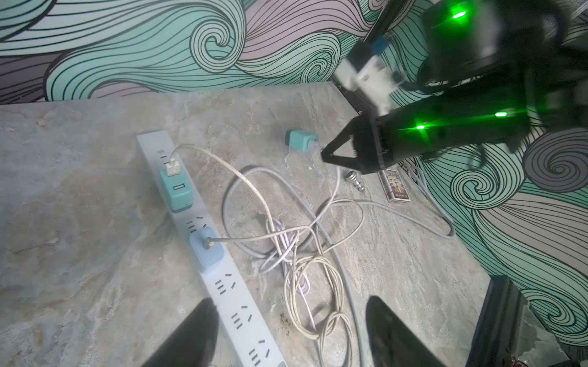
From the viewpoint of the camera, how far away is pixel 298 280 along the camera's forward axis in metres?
0.331

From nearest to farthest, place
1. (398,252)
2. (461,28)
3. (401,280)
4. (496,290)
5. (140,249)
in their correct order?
(461,28) < (140,249) < (401,280) < (398,252) < (496,290)

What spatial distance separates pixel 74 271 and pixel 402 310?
0.499 meters

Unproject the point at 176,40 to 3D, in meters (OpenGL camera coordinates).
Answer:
(-0.200, 0.243, -0.364)

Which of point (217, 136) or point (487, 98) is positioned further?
point (217, 136)

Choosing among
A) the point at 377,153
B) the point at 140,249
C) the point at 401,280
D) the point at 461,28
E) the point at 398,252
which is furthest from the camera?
the point at 398,252

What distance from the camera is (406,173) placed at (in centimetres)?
61.8

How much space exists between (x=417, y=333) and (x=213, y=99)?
58.5 centimetres

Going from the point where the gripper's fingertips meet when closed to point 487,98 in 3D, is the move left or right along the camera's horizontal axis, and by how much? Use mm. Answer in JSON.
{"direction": "right", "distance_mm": 172}

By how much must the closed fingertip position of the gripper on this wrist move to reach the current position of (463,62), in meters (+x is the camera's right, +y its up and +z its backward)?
(0.144, 0.148, -0.076)

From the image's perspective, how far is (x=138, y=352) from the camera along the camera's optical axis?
22.6cm

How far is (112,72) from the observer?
0.346m

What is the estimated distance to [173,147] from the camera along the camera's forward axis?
32.5 centimetres

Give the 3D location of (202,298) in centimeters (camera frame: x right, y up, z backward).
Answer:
(-11.5, -13.6, -27.1)

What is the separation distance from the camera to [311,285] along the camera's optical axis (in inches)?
13.33

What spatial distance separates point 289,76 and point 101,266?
553mm

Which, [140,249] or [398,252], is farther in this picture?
[398,252]

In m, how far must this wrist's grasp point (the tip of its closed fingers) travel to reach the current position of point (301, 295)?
0.252

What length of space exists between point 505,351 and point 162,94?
33.83 inches

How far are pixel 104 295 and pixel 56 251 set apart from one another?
0.248ft

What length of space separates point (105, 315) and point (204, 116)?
32.6 cm

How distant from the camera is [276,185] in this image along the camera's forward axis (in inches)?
15.90

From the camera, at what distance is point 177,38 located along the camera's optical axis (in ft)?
1.191

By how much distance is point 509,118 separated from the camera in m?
0.171

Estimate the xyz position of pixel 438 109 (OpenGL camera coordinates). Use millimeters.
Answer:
(149, 73, -205)

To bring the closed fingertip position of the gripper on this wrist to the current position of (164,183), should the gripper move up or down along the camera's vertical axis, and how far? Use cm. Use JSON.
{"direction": "up", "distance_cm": 5.4}

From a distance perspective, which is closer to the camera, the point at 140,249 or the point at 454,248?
the point at 140,249
